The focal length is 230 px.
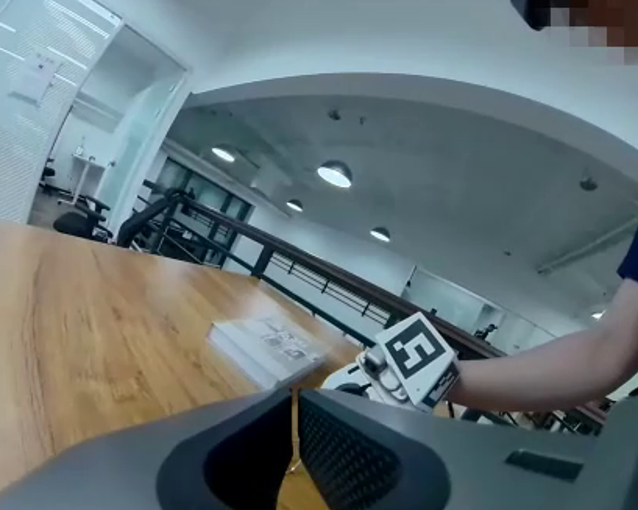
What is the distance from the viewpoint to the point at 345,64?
138.5cm

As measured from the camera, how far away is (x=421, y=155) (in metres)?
3.55

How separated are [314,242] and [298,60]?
18.585 ft

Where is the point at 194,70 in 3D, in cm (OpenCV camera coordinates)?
(-137.3, -219.1, 216.4)

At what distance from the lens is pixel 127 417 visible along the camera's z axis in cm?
16.1

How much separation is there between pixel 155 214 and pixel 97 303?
1.74m

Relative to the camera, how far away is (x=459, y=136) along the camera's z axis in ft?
9.25

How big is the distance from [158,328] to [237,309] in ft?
0.94

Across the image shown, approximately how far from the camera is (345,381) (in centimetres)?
27.5

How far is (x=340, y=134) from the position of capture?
403.2cm

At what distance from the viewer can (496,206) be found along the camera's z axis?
142.03 inches

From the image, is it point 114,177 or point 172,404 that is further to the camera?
point 114,177

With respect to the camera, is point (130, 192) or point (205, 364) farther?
point (130, 192)

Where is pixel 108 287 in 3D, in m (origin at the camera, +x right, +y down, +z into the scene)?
(-0.404, 0.056, 0.349)

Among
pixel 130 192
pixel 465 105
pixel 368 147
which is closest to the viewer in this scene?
pixel 465 105

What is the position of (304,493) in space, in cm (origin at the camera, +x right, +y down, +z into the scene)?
(-0.8, 26.5, 18.8)

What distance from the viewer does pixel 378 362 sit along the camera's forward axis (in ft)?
0.84

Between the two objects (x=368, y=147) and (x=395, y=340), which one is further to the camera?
(x=368, y=147)

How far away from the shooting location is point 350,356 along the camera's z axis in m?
0.72

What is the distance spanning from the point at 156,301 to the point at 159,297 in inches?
1.07

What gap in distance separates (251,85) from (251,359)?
89.53 inches

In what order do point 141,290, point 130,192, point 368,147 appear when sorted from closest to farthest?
1. point 141,290
2. point 130,192
3. point 368,147

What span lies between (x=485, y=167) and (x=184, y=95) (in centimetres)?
402.8
